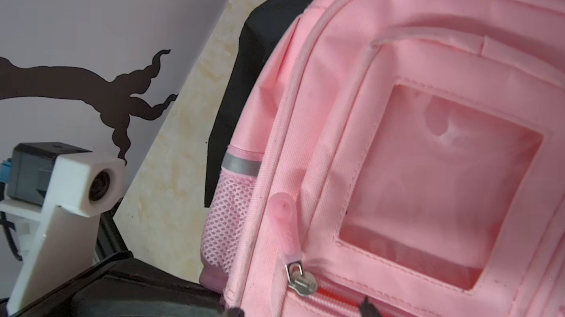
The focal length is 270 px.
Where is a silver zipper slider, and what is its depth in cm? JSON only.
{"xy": [303, 283], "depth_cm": 14.5}
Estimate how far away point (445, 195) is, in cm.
14.1
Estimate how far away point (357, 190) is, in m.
0.145
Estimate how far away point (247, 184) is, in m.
0.174
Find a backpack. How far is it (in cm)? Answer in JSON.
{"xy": [459, 170], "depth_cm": 13.9}
